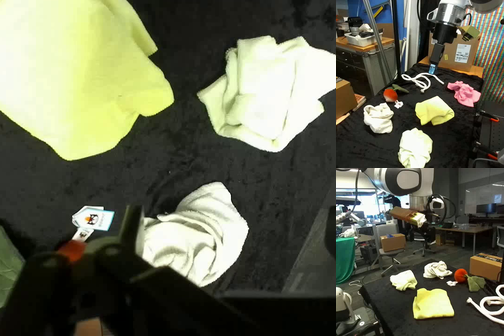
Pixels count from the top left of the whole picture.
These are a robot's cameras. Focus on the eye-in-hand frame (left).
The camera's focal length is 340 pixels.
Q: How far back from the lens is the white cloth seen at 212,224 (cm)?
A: 46 cm.
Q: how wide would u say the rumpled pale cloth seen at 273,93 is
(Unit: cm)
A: 13 cm.
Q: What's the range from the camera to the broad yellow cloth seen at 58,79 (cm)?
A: 34 cm.
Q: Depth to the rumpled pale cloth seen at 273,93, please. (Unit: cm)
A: 39 cm.
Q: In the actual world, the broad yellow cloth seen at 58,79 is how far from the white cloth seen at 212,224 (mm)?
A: 264 mm.
